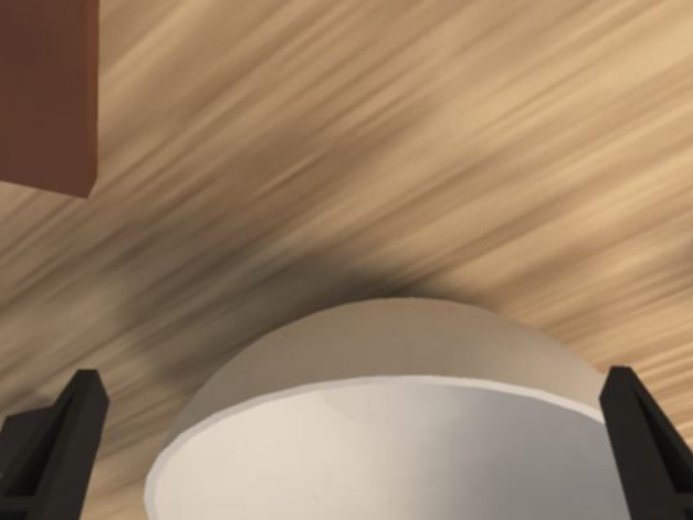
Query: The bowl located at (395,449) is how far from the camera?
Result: 28.2 centimeters
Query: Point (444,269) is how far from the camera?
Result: 21.7 centimeters
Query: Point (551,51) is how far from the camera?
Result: 16.5 centimeters
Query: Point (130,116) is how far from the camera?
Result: 18.2 centimeters
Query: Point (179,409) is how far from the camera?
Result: 27.8 centimeters
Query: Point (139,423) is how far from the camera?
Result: 28.6 centimeters
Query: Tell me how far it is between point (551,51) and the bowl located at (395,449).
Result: 17.3 centimeters
